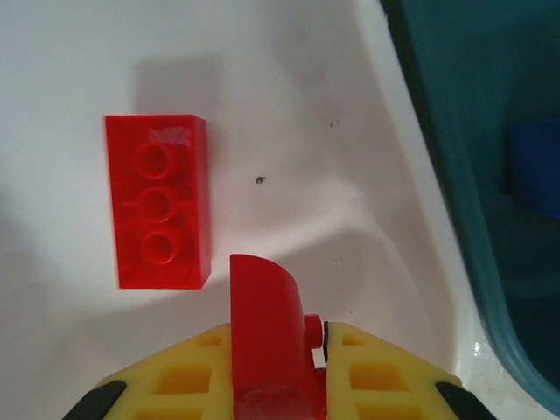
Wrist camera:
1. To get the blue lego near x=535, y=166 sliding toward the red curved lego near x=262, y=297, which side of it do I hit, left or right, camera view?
right
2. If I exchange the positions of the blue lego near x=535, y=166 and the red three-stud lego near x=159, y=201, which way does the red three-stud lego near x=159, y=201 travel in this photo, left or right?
right
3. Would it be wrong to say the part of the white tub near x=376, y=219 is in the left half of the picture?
yes
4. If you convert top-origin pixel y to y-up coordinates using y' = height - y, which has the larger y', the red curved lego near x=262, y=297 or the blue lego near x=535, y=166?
the blue lego
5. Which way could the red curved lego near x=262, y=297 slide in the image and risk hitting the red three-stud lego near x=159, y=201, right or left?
left
